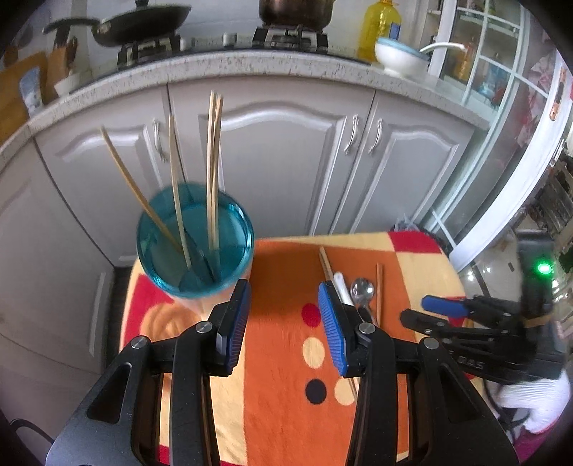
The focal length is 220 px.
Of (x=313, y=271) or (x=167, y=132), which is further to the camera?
(x=167, y=132)

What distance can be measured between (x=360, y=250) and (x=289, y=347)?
201mm

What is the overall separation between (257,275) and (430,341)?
0.900ft

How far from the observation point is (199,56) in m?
0.279

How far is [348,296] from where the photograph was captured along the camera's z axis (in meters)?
0.304

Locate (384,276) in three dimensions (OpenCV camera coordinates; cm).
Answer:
(16.2, 7.2, 33.7)

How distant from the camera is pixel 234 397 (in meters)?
0.209

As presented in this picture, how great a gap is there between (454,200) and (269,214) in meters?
0.738

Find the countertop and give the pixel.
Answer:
(286, 68)

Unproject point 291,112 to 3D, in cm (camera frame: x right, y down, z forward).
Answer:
(1.1, -25.7, 42.1)

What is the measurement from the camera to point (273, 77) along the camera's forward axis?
34.9cm

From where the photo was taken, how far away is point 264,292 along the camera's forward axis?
1.000ft

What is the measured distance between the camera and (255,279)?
31.6cm

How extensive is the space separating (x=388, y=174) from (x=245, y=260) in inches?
22.43

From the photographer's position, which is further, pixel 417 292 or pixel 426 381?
pixel 417 292

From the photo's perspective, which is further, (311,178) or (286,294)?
(311,178)

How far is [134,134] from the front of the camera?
1.212ft

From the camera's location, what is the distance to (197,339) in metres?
0.069
